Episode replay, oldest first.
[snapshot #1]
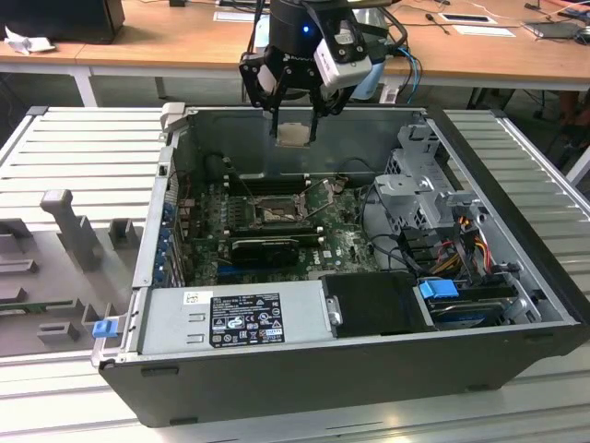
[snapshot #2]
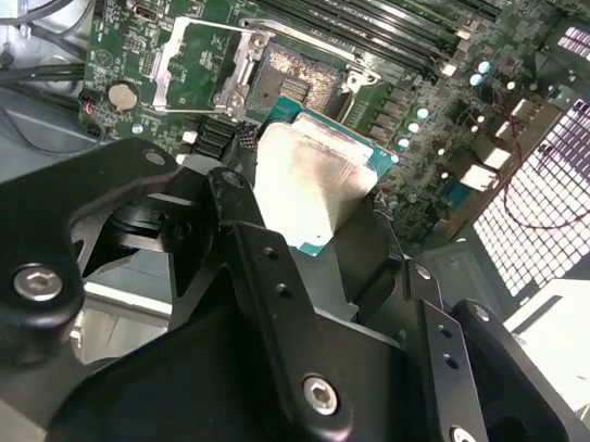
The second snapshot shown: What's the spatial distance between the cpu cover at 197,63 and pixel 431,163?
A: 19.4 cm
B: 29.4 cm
A

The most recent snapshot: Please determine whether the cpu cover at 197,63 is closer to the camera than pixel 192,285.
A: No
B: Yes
A

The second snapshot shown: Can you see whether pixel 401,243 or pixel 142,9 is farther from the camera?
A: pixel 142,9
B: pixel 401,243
B

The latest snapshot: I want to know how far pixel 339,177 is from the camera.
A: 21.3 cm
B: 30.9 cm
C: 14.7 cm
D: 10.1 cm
C

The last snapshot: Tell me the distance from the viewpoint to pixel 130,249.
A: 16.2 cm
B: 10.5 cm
B

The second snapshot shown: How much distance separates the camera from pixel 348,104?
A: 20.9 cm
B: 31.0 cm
B

